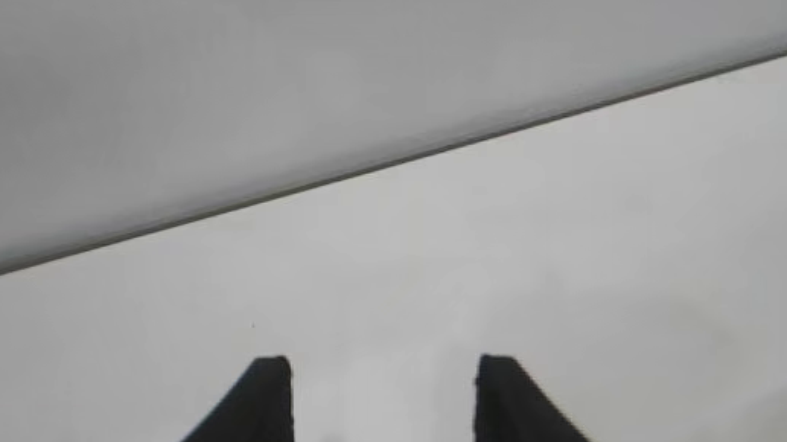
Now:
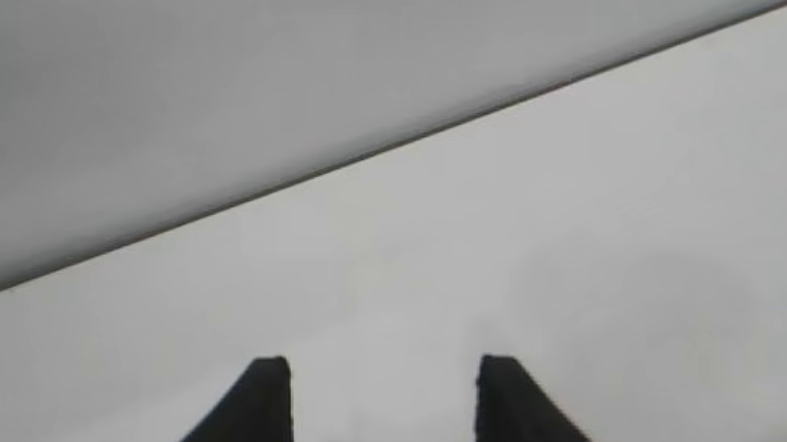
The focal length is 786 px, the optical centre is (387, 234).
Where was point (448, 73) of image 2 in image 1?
[455, 90]
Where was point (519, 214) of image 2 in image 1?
[522, 245]
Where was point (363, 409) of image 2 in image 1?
out of view
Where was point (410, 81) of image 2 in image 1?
[415, 95]
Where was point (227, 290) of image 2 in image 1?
[200, 305]
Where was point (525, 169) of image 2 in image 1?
[531, 198]
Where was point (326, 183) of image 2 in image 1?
[317, 197]
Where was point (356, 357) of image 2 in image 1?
[336, 388]
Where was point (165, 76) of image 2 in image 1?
[149, 65]
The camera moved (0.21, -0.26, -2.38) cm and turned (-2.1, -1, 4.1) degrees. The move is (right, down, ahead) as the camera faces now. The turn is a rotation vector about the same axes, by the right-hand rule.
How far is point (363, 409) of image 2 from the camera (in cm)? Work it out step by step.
Same point in image 1: out of view, so can't triangulate
Depth ≈ 29.1 cm
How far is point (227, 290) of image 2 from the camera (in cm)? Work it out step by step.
Same point in image 1: (200, 305)
Lens distortion: small
With the camera's turn undone = (200, 305) rotated by (2.1, 1, -4.1) degrees = (219, 288)
Shift in x = 219 − 227 = -8 px, too small to triangulate
Depth ≈ 30.6 cm
